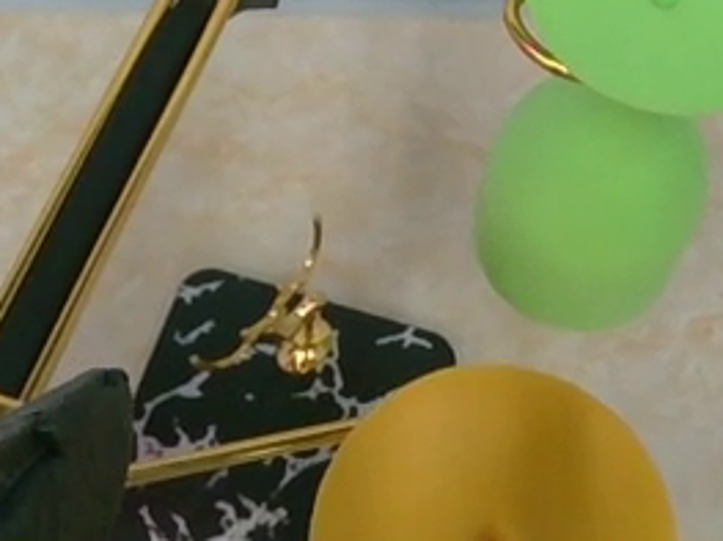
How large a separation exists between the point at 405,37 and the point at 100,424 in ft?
1.563

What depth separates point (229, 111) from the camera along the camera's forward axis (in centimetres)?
58.4

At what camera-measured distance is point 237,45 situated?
598 mm

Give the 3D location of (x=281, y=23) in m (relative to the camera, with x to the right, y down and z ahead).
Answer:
(-0.043, -0.137, 0.600)

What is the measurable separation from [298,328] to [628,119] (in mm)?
210

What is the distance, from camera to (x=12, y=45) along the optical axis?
2.004 ft

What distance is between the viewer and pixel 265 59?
593 millimetres

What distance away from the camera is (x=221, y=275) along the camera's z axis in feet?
1.749

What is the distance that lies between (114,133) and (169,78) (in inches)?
0.78

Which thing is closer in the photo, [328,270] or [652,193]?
[652,193]

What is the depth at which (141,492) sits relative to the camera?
500 mm

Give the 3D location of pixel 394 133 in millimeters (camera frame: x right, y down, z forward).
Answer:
(18, -73, 570)

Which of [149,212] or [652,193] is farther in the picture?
[149,212]

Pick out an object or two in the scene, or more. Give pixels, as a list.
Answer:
- green glass [592,204]

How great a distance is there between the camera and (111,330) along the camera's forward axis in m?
0.548

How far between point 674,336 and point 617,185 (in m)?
0.211

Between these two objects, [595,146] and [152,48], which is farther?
[595,146]

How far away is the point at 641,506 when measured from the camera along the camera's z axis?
222 millimetres
